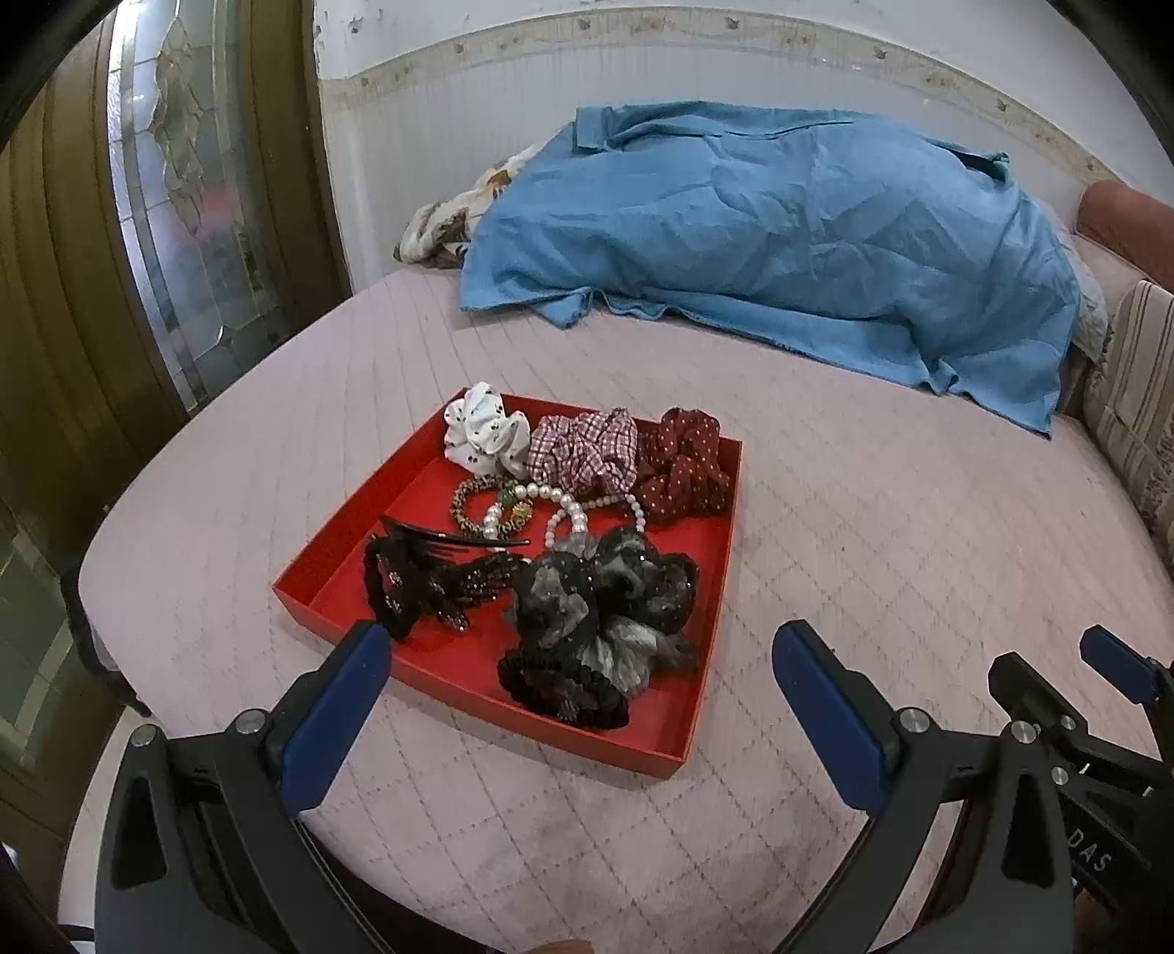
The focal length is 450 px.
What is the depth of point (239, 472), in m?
0.351
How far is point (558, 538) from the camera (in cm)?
28.6
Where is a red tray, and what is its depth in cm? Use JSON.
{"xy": [320, 588], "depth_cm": 24.7}
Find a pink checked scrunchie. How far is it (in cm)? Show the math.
Pixel: (580, 455)
Opposite edges: (528, 456), (635, 449)
Size in the image = sqrt((635 - 528)^2 + (456 - 449)^2) = 107 px
True size: about 7.2 cm
Depth = focal length * true size / size in the image = 450 * 7.2 / 107 = 30.3 cm
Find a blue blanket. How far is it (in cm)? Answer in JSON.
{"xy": [850, 240], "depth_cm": 44.0}
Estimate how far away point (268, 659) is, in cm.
21.3
